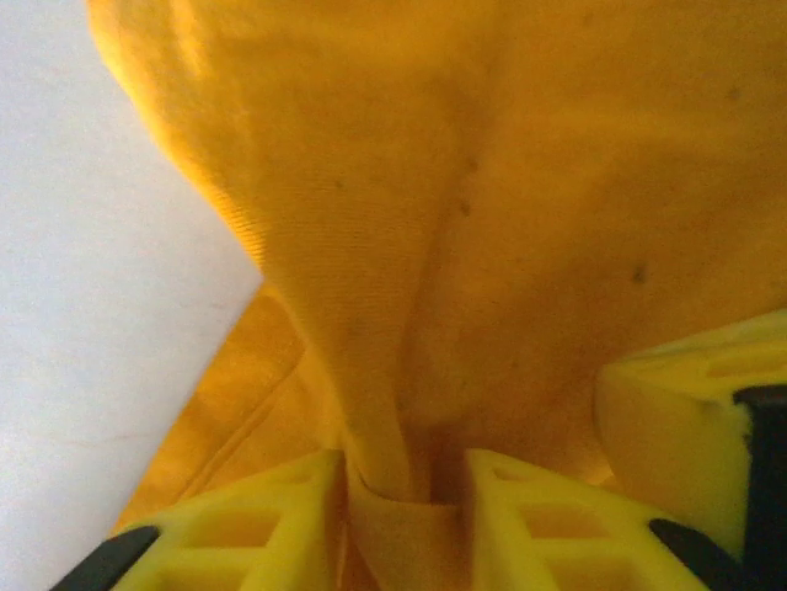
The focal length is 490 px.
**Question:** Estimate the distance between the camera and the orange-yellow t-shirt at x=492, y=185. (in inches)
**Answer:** 3.7 inches.

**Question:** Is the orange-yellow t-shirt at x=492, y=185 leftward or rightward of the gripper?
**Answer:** Right.

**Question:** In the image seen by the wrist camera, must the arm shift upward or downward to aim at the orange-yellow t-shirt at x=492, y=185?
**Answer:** Up.

